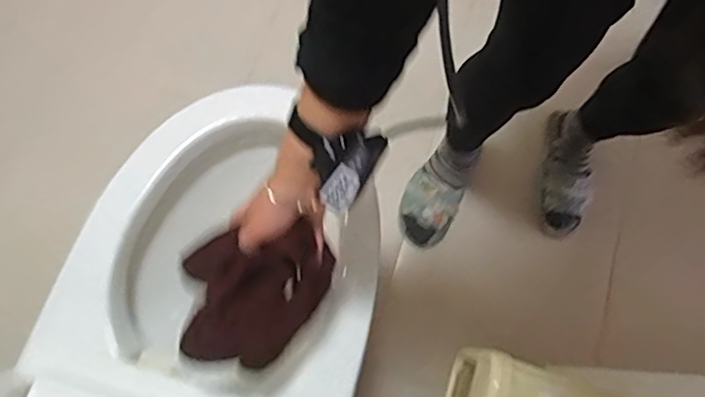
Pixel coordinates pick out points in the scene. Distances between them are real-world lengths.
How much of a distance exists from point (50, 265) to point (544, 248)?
1.00 m

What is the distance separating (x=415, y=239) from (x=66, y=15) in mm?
1010

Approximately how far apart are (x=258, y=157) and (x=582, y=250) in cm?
62.7

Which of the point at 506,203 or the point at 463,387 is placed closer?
the point at 463,387

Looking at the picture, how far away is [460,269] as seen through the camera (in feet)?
3.63

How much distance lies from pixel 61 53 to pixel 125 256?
89.5 centimetres

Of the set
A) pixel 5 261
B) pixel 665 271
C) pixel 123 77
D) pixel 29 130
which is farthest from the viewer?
pixel 123 77

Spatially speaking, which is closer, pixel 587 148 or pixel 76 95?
pixel 587 148

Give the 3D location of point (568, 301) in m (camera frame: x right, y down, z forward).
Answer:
(0.393, 0.188, 1.047)

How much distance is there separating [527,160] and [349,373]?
62.4 cm

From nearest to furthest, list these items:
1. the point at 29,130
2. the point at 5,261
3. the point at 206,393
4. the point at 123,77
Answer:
the point at 206,393
the point at 5,261
the point at 29,130
the point at 123,77

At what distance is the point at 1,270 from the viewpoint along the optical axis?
3.748ft

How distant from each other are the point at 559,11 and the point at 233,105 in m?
0.41

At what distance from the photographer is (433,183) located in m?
1.06

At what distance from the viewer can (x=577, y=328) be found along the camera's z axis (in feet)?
3.35

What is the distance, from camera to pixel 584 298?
40.91 inches

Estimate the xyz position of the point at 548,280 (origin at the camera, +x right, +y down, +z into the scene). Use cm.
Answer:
(36.6, 15.2, 106.9)

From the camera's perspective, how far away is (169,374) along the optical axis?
0.67m

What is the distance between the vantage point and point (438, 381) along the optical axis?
1.04 meters

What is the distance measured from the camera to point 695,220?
1.03 m

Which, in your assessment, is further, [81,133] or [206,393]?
[81,133]

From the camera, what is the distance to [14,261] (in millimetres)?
1166

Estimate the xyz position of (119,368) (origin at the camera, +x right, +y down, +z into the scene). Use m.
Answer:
(-0.269, 0.196, 0.663)
